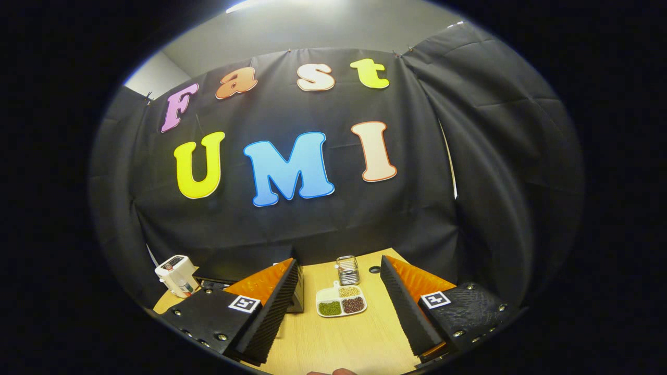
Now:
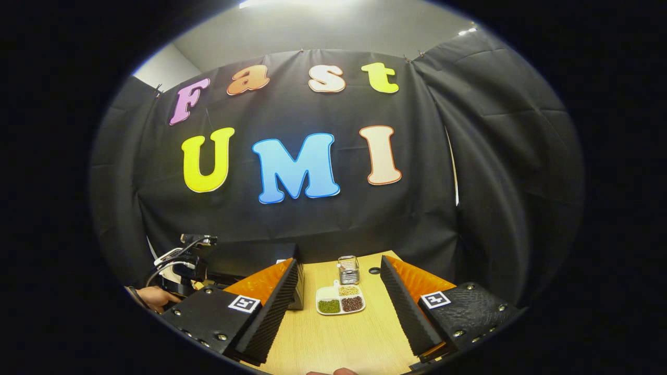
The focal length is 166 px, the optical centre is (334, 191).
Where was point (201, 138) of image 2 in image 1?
[192, 144]
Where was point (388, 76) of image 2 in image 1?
[378, 71]
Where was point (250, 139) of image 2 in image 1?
[241, 142]
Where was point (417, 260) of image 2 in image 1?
[419, 256]
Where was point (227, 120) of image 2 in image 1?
[217, 124]
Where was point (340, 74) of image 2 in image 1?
[328, 72]
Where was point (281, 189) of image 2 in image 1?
[274, 191]
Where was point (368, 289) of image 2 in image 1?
[369, 289]
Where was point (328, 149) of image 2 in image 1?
[320, 148]
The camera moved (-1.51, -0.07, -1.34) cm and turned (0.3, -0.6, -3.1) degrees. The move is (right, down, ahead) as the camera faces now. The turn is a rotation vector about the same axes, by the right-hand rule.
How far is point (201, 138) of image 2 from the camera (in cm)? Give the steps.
In image 1: (192, 144)
Lens distortion: too large to triangulate
Depth ≈ 55.6 cm
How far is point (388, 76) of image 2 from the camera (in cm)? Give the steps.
In image 1: (378, 71)
Lens distortion: too large to triangulate
Depth ≈ 66.3 cm
